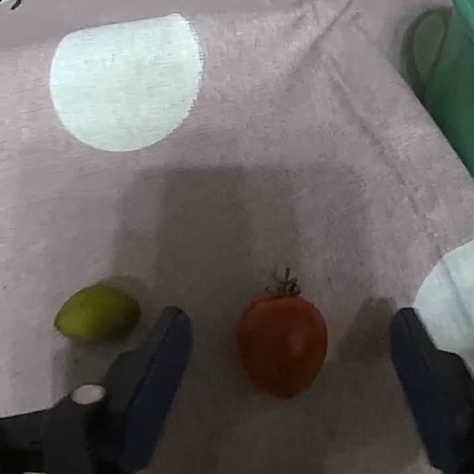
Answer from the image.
Which direction, right or left, must x grow across the image so that the green fruit near column 96, row 313 gets a larger x than the red tomato near column 282, row 354?
Options: right | left
left
From the camera's angle, does the red tomato near column 282, row 354 head right if it's pushed at the green fruit near column 96, row 313?
Options: yes | no
no
